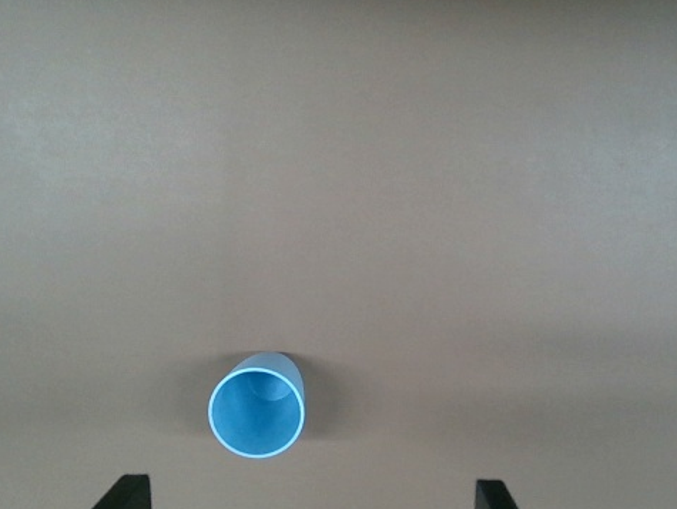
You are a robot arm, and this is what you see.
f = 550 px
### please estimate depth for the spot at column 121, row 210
544 millimeters.

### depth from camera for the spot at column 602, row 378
550 millimeters.

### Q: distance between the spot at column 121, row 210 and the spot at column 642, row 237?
514 millimeters.

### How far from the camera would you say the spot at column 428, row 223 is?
542 millimeters.

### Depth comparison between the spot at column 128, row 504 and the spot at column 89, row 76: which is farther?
The spot at column 89, row 76.

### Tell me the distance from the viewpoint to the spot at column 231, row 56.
534 millimeters.

